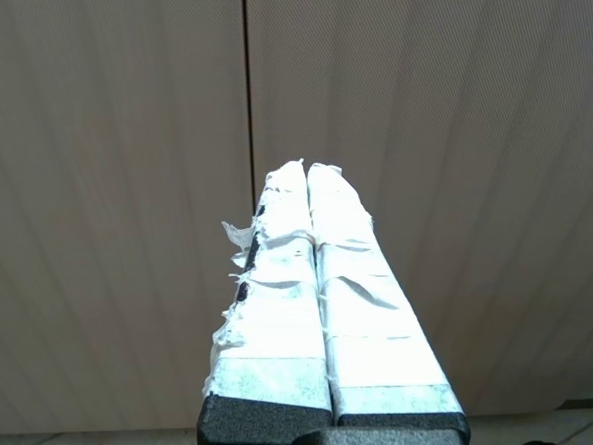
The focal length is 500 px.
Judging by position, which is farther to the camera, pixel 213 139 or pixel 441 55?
pixel 213 139

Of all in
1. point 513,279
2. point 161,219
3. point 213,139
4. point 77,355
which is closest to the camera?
point 213,139

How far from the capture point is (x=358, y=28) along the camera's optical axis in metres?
0.313

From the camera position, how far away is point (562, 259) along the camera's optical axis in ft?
1.625

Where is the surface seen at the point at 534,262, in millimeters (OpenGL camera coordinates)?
(227, -38, -494)

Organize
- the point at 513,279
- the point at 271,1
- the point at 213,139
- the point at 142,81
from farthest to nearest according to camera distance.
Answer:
the point at 513,279, the point at 213,139, the point at 142,81, the point at 271,1

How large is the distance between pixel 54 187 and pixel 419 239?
31.2 centimetres

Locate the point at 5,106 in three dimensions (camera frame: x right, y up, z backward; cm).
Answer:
(-20.1, 8.0, -33.0)

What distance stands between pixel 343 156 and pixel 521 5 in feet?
0.491

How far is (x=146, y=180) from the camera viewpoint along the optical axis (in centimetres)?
38.4

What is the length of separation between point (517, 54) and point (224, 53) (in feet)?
0.632

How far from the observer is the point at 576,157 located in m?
0.404

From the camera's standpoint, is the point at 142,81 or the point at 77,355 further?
the point at 77,355

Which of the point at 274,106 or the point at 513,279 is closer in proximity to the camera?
the point at 274,106

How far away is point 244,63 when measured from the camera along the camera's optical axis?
322 mm

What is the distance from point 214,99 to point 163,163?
7.0 centimetres

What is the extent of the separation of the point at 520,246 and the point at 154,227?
0.332 meters

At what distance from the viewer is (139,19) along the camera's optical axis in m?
0.296

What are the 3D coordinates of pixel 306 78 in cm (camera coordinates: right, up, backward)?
(0.6, 9.6, -33.5)

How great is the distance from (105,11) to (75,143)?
105 millimetres

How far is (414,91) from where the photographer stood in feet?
1.145

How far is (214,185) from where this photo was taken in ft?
1.290

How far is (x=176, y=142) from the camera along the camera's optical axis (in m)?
0.362
